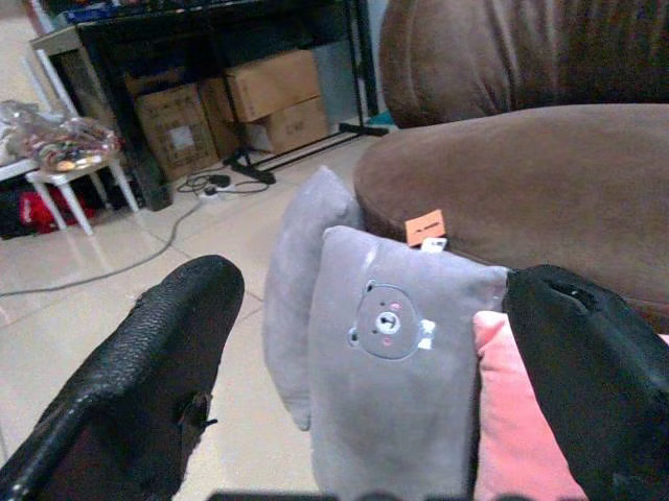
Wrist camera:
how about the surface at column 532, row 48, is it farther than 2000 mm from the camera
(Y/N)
N
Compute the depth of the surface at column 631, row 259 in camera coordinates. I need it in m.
0.370 m
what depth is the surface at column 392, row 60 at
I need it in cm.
77.9 cm
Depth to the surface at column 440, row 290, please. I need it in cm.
41.1 cm
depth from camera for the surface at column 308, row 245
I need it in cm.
61.9 cm
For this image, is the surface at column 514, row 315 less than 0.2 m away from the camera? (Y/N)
Y
